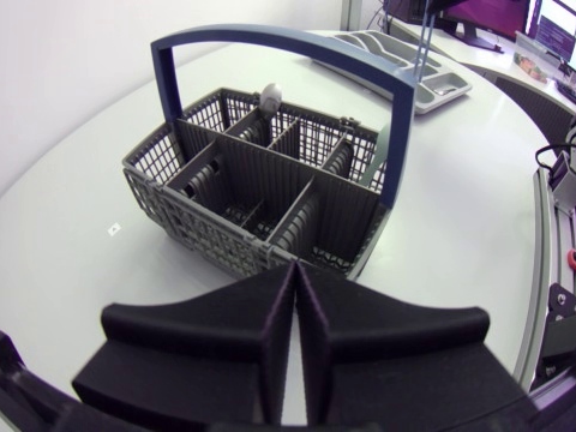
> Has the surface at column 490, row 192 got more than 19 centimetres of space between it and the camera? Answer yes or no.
Yes.
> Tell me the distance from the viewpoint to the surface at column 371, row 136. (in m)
Estimated at 0.237 metres.
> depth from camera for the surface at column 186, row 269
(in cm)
That's 28.1 centimetres.
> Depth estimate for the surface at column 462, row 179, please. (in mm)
About 356 millimetres from the camera.
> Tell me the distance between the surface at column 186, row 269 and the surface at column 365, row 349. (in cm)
Just about 27.4 centimetres.
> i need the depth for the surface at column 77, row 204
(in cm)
It's roughly 33.6 centimetres from the lens.
